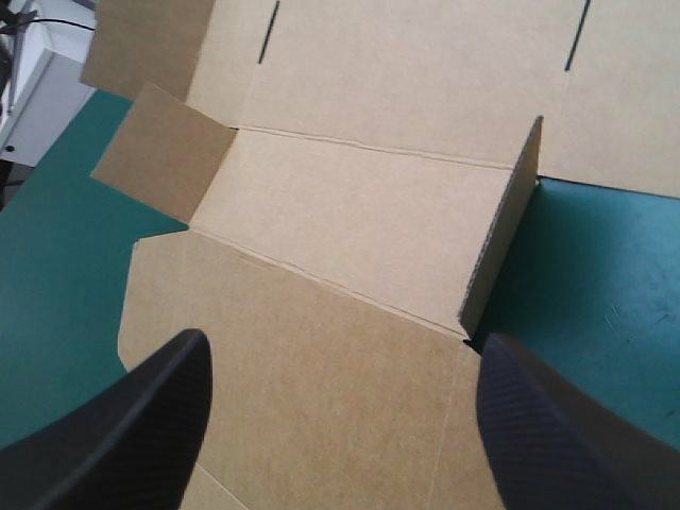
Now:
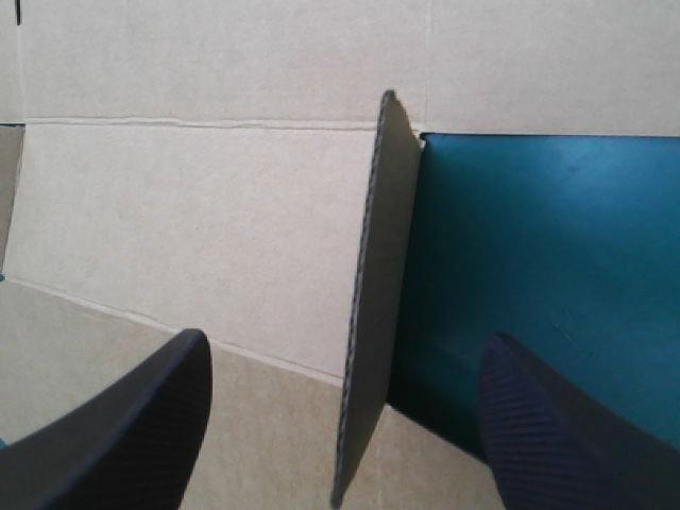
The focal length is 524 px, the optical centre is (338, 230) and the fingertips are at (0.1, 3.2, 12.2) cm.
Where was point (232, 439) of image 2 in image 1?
[335, 369]
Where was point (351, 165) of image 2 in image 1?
[481, 189]
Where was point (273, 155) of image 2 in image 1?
[424, 175]
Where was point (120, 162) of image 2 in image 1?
[306, 163]
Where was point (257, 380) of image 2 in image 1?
[372, 322]
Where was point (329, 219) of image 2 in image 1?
[456, 221]
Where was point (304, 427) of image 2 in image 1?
[399, 361]
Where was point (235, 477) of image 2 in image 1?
[327, 402]
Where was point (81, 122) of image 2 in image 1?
[283, 134]
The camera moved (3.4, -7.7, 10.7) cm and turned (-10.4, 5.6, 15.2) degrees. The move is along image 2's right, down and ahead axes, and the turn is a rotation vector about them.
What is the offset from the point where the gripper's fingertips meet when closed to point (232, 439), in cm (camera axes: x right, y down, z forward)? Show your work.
In image 1: (335, 369)
Lens distortion: small
With the camera's turn undone = (335, 369) rotated by (10.4, -5.6, -15.2) degrees = (308, 275)
Shift in y = 275 − 439 = -164 px
Pixels from centre = 275 − 230 = 45 px
Depth = (focal length × move down − pixels from centre × move ahead) / shift = (524 × (-7.7) − 45 × 10.7) / (-164) = (-4034.8 − 481.5) / (-164) = -4516.3 / (-164) = 27.5 cm
Right of the camera = (x − centre x) × depth / focal length = (232 − 338) × 27.5 / 524 = -5.6 cm
Down from the camera = (y − centre y) × depth / focal length = (439 − 230) × 27.5 / 524 = 11.0 cm
Offset = (right, down, depth) − fingertips = (-5.6, 11.0, 27.5) − (0.1, 3.2, 12.2) = (-5.7, 7.8, 15.3) cm
Between the fingers? no
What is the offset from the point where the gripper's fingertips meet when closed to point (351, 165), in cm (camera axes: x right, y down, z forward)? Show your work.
In image 1: (481, 189)
Lens distortion: small
With the camera's turn undone = (481, 189) rotated by (10.4, -5.6, -15.2) degrees = (403, 63)
Shift in y = 63 − 165 = -102 px
Pixels from centre = 63 − 230 = -167 px
Depth = (focal length × move down − pixels from centre × move ahead) / shift = (524 × (-7.7) − (-167) × 10.7) / (-102) = (-4034.8 − (-1786.9)) / (-102) = -2247.9 / (-102) = 22.0 cm
Right of the camera = (x − centre x) × depth / focal length = (351 − 338) × 22.0 / 524 = 0.5 cm
Down from the camera = (y − centre y) × depth / focal length = (165 − 230) × 22.0 / 524 = -2.7 cm
Offset = (right, down, depth) − fingertips = (0.5, -2.7, 22.0) − (0.1, 3.2, 12.2) = (0.4, -5.9, 9.8) cm
Between the fingers? no
